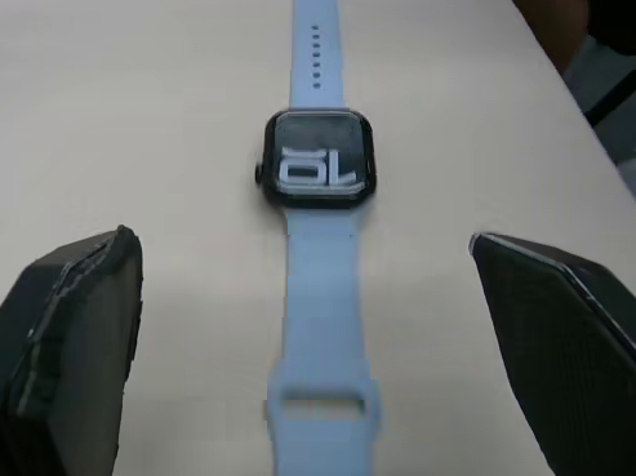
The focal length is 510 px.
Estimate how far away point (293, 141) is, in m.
0.164
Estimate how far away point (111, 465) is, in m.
0.076
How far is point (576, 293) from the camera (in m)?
0.069
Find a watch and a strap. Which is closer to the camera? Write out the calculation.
Watch: at (316, 169), depth ≈ 15.6 cm
Strap: at (316, 88), depth ≈ 19.9 cm
Depths: 15.6 < 19.9
Closer: watch
